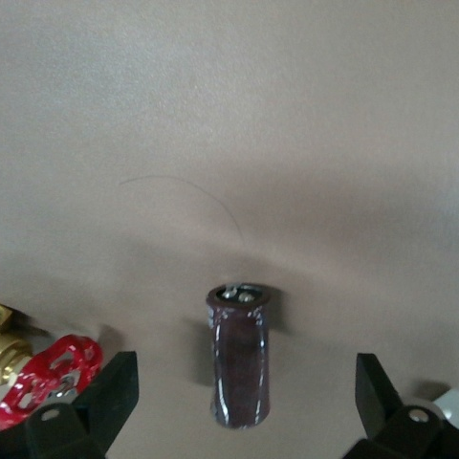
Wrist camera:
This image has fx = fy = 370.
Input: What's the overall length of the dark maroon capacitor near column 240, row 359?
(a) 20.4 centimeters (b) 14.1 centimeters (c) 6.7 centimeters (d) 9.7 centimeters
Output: (c) 6.7 centimeters
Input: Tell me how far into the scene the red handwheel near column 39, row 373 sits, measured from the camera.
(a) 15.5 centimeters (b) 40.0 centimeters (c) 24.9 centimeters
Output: (a) 15.5 centimeters
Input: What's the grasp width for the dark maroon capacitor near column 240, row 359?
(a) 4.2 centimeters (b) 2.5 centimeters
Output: (b) 2.5 centimeters
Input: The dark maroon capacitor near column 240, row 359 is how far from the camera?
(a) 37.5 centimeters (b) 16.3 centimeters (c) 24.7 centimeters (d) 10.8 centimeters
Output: (b) 16.3 centimeters
